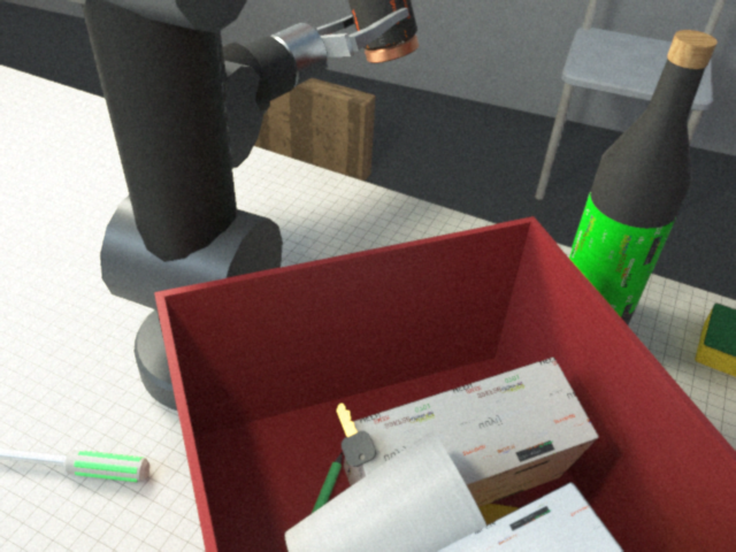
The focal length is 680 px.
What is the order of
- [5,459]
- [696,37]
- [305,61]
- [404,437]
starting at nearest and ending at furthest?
[404,437] < [696,37] < [5,459] < [305,61]

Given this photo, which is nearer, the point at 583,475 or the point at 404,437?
the point at 404,437

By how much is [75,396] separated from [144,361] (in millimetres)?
74

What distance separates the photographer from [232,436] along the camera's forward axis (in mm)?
583

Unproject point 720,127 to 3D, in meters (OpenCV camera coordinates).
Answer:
(1.346, -0.569, 2.610)

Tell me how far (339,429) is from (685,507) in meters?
0.276

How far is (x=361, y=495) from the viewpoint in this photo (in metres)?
0.380

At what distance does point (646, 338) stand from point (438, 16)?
2297 millimetres

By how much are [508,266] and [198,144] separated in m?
0.274

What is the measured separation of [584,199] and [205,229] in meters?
2.102

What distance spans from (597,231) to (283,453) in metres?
0.336

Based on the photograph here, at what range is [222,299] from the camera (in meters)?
0.489

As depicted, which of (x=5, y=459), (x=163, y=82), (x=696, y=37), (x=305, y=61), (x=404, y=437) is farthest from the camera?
(x=305, y=61)

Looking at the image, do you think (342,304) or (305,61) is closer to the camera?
(342,304)

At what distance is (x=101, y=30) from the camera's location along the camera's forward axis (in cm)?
39.7

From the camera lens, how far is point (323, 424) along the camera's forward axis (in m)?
0.596

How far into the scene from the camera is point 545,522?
0.353 metres

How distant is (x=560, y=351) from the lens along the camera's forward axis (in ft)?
1.794

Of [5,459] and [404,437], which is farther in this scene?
[5,459]

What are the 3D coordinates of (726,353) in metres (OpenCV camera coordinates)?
(0.341, 0.074, 0.650)

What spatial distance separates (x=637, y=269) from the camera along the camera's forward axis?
0.617m

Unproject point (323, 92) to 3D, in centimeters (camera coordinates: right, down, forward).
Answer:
(-14.4, -59.8, 223.0)

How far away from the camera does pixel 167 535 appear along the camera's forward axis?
0.520 meters
